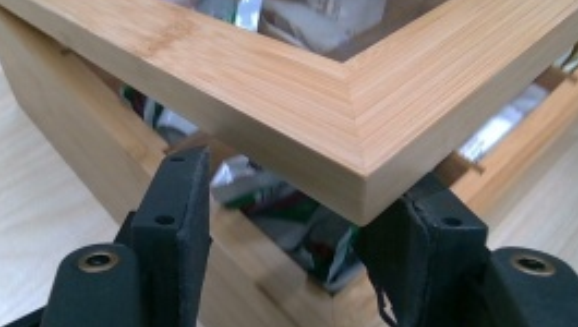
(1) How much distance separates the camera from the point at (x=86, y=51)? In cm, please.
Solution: Approximately 14.2 centimetres.
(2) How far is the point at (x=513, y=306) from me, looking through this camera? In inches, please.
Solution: It's about 2.5 inches away.
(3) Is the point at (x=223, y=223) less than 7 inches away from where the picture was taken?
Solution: yes
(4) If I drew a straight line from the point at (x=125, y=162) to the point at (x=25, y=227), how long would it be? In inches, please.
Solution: Best guess: 3.6 inches.
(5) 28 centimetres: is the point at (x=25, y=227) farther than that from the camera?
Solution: no
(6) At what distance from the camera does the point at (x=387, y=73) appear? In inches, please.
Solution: That's 3.6 inches.
